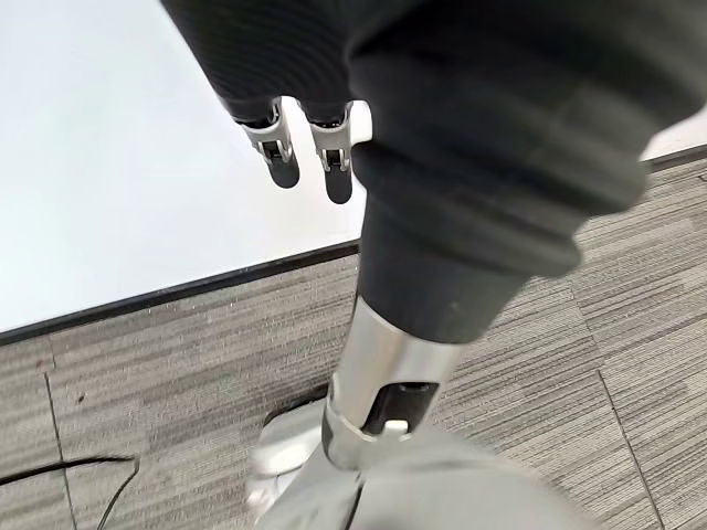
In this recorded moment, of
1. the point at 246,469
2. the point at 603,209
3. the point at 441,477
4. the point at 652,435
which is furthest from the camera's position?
the point at 652,435

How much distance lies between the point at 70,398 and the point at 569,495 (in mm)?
817

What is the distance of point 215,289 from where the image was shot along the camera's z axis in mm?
590

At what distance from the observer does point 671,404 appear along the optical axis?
660 millimetres

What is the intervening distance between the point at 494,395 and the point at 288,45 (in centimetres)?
65.2

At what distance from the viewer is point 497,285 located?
6.1 cm

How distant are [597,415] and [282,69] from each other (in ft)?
2.53

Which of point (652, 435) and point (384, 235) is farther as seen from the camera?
point (652, 435)

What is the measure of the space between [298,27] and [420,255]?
48 millimetres

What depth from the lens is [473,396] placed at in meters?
0.61

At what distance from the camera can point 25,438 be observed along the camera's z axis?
0.50 metres

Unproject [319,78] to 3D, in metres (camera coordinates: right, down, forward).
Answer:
(-0.009, -0.046, 0.078)

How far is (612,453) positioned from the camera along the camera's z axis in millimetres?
619

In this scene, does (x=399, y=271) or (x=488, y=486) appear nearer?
(x=399, y=271)

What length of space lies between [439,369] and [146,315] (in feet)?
2.00

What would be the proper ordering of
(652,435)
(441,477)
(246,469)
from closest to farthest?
1. (441,477)
2. (246,469)
3. (652,435)

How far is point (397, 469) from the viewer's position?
4.71 inches

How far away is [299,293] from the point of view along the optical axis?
0.61 m

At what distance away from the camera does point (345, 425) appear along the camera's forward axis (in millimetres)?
87

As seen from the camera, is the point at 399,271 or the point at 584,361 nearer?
the point at 399,271

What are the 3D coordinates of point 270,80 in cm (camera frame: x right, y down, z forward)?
(-2.1, -4.8, 8.1)

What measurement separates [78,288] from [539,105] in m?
0.60

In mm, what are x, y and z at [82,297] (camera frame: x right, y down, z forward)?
(-400, 19, 497)
